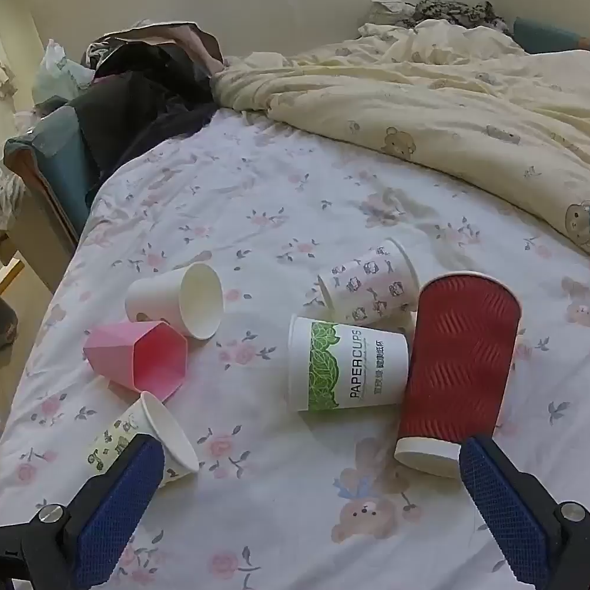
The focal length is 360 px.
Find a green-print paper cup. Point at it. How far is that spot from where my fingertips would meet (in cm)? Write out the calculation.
Where the fingertips would meet: at (313, 434), depth: about 12.9 cm
Green-print paper cup: at (340, 365), depth: about 23.7 cm
Forward = object depth - fingertip depth = 23.7 - 12.9 = 10.8 cm
Right of the fingertips: about 1.8 cm
Down from the fingertips: about -1.6 cm
Total distance = sqrt(forward^2 + right^2 + down^2) = sqrt(10.8^2 + 1.8^2 + (-1.6)^2) = 11.1 cm
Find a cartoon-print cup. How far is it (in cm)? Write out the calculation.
Position in the image: (372, 286)
Opposite edges: (325, 304), (413, 268)
Apparent size = sqrt((413 - 325)^2 + (304 - 268)^2) = 95 px
Actual size: about 7.7 cm
Distance = focal length * actual size / apparent size = 360 * 7.7 / 95 = 29.2 cm
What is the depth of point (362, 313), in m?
0.290
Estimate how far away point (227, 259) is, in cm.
41.3
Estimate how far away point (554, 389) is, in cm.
24.1
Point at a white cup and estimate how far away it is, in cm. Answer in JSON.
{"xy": [186, 297], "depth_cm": 30.4}
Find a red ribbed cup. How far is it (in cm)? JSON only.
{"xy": [467, 315], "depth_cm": 23.2}
